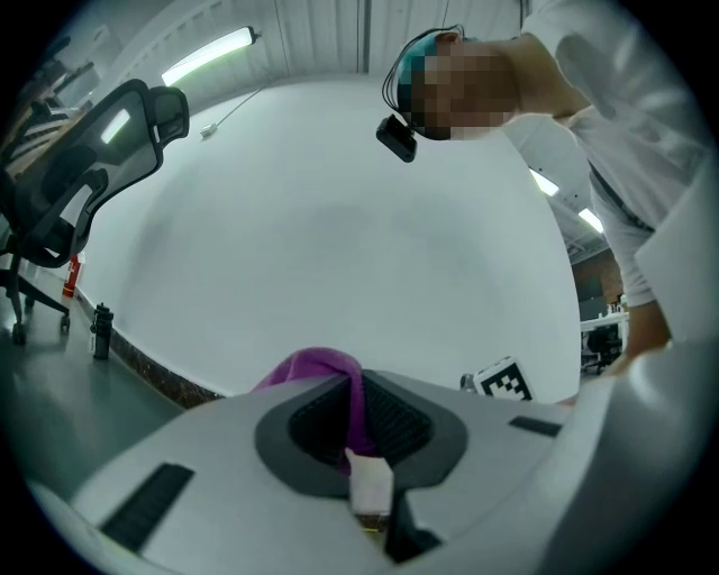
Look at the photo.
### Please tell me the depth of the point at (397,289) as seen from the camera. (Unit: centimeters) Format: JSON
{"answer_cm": 39.8}

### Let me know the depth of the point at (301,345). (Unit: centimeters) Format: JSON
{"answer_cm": 35.9}

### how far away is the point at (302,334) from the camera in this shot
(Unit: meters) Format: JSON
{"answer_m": 0.366}

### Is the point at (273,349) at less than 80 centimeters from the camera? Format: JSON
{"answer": true}

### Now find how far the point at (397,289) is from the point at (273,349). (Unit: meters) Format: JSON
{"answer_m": 0.323}

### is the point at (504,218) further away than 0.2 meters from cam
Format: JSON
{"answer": true}

